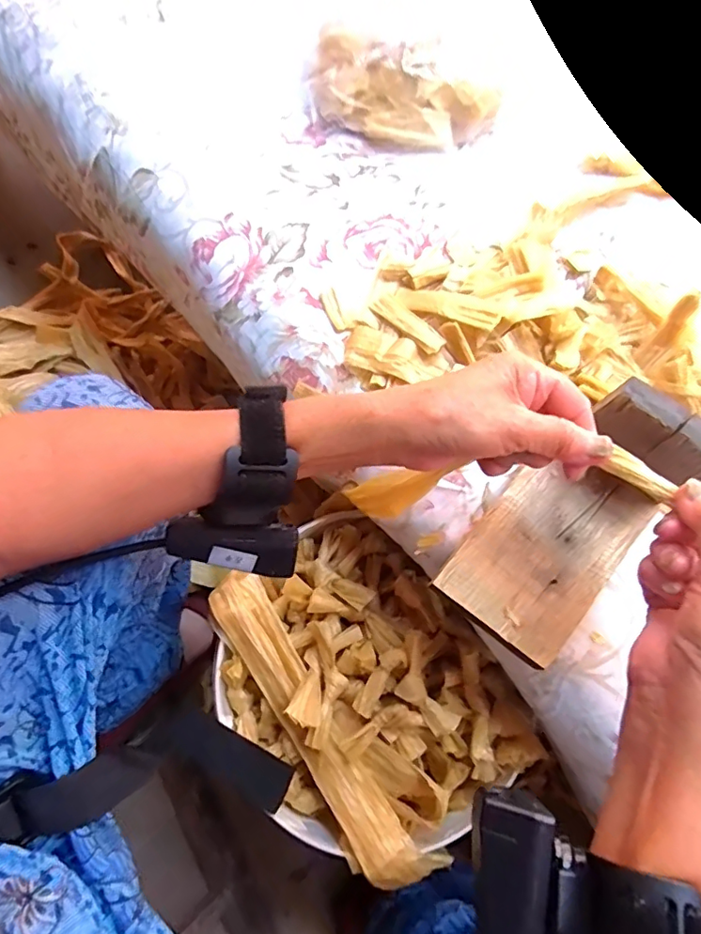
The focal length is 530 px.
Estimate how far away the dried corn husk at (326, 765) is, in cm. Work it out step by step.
Endpoints: (220, 584), (415, 880)
Actual size ≈ 27.2 cm
Size in the image = √((415 − 220)² + (880 − 584)²) = 354 px
Depth = focal length × actual size ÷ size in the image = 530 × 27.2 ÷ 354 = 40.7 cm
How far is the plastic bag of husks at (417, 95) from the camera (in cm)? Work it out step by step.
Endpoints: (310, 74), (499, 109)
Actual size ≈ 16.4 cm
Size in the image = √((499 − 310)² + (109 − 74)²) = 192 px
Depth = focal length × actual size ÷ size in the image = 530 × 16.4 ÷ 192 = 45.3 cm
